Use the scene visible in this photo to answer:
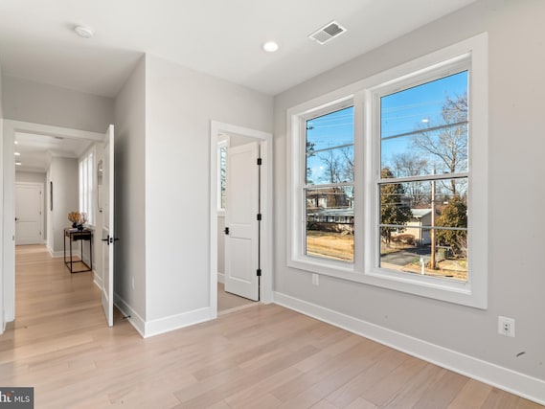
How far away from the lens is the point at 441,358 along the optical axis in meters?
2.33

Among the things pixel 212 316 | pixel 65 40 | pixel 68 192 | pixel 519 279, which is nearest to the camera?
pixel 519 279

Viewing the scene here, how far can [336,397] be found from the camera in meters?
1.96

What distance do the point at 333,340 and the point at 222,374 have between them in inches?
43.8

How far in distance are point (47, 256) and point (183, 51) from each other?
24.3 feet

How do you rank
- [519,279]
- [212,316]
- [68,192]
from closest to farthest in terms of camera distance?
[519,279], [212,316], [68,192]

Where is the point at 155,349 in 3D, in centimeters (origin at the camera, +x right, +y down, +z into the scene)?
(-102, 126, 260)

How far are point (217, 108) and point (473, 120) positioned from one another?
250 centimetres

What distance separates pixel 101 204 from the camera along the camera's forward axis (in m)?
4.18

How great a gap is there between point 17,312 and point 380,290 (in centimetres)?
410

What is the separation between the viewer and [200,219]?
10.7 ft

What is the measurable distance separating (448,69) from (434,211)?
46.0 inches

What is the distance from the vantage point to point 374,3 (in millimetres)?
2193

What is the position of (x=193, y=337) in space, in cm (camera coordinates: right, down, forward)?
(-76, 127, 284)

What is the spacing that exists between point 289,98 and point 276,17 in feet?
4.59

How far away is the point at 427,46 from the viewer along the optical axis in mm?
2446

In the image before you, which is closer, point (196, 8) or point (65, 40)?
point (196, 8)

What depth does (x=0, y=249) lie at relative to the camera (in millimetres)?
2936

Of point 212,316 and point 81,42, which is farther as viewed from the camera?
point 212,316

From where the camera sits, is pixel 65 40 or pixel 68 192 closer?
pixel 65 40

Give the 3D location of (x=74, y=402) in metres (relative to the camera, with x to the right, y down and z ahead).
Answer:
(-1.24, 1.25, 1.87)

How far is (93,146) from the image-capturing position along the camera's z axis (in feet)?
18.1

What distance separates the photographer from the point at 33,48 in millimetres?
2784
